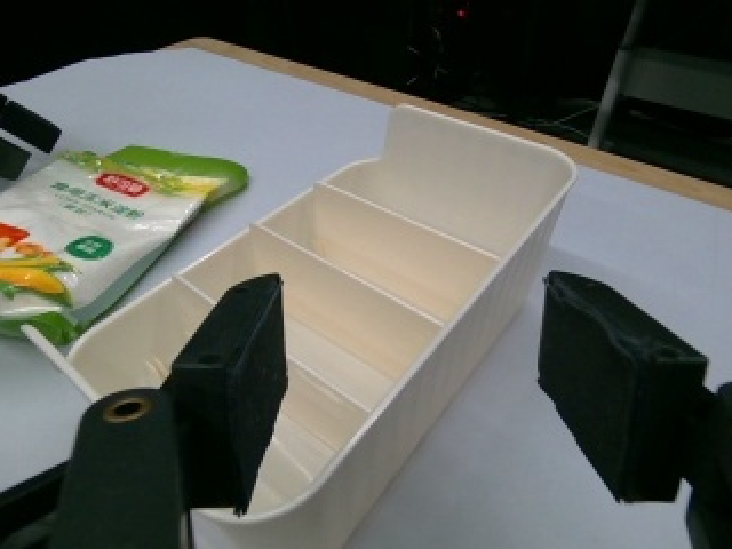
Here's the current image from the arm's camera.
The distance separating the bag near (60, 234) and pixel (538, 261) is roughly 28.2 cm.
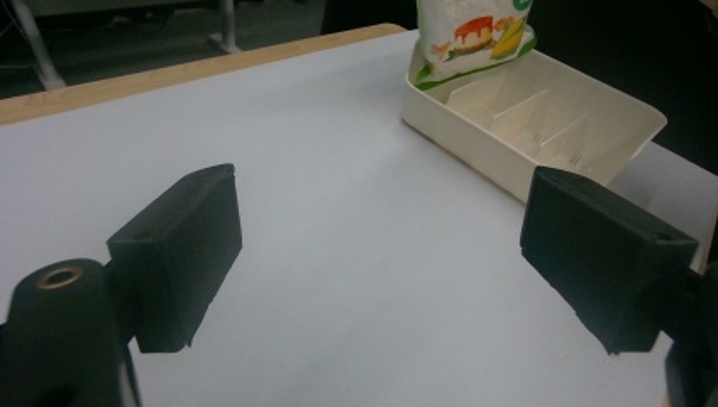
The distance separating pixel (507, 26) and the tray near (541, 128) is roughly 12.9 cm.
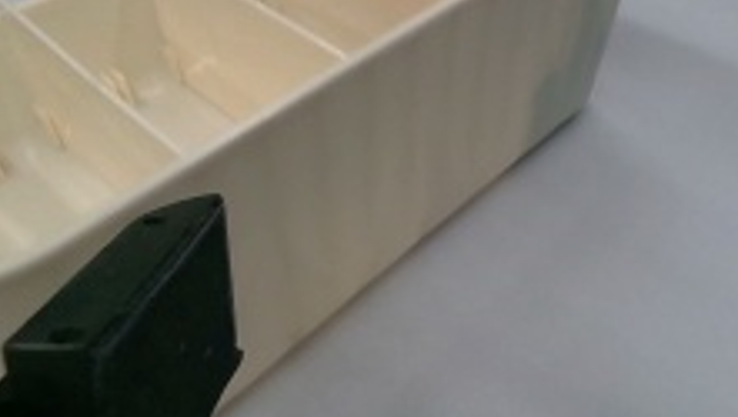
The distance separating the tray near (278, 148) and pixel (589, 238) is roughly 12.7 cm.
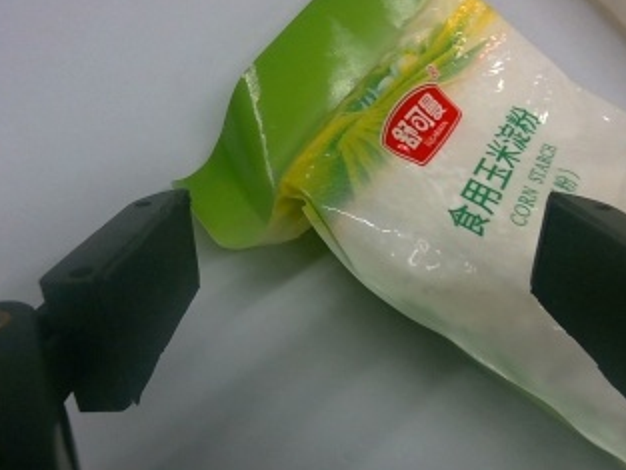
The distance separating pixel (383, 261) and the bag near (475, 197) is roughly 3.6 cm.
